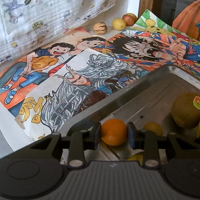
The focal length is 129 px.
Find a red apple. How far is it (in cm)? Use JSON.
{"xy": [129, 19], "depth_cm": 55.1}
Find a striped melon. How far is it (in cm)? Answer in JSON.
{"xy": [100, 28], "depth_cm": 42.6}
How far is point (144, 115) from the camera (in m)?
0.195
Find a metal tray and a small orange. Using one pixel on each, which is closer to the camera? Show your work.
Metal tray: at (147, 82), depth ≈ 24.1 cm
Small orange: at (113, 134), depth ≈ 13.4 cm
Depths: 13.4 < 24.1
Closer to the camera: small orange
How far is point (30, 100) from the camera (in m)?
0.194
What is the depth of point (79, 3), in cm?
33.0
